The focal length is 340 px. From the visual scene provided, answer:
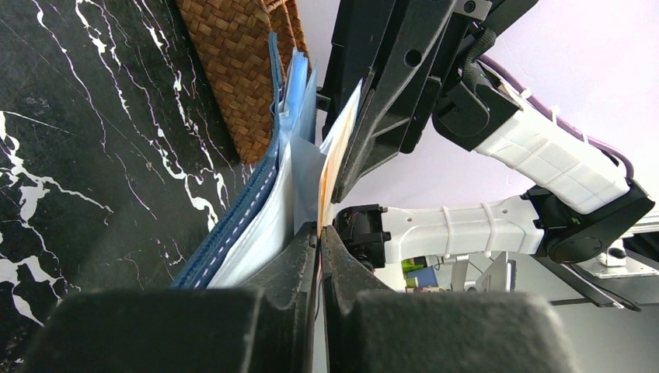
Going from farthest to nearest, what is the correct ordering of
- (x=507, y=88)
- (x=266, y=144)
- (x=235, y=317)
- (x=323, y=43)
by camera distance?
(x=323, y=43)
(x=266, y=144)
(x=507, y=88)
(x=235, y=317)

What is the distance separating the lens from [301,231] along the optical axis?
0.127 m

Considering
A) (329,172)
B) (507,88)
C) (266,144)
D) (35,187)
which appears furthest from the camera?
(266,144)

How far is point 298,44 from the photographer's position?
47.7 centimetres

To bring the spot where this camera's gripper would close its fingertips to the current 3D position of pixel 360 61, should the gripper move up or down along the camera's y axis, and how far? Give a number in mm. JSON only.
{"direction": "up", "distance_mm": 83}

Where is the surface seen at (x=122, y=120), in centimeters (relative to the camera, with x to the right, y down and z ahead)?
(-13.3, -4.5, 22.0)

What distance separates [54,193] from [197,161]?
13.9cm

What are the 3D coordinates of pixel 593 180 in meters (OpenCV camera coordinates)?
(0.279, -0.009, 0.343)

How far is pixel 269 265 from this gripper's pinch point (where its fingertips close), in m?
0.057

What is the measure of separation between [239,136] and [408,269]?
9.865ft

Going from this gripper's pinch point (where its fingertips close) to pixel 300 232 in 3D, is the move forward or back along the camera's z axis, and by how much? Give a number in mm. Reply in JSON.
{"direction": "back", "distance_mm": 23}

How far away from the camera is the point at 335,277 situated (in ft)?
0.281

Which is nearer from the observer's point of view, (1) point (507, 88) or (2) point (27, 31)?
(2) point (27, 31)

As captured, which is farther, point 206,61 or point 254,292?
point 206,61

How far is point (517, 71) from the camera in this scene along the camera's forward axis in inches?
23.44

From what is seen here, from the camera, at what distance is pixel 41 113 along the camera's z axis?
16.7 cm

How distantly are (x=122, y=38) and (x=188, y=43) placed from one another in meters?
0.091

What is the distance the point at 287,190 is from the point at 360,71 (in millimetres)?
85

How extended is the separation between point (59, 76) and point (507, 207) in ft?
1.515

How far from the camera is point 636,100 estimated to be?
0.597m

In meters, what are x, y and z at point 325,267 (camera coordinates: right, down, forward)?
(0.000, 0.022, 0.094)

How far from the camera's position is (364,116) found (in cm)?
16.5

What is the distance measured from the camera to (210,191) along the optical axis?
31.7cm

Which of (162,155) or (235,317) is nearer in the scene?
(235,317)

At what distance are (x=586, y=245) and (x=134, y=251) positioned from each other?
18.33 inches

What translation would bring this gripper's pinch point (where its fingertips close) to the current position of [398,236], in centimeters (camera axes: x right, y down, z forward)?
(9.9, 4.3, 28.6)

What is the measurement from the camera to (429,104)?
205 mm
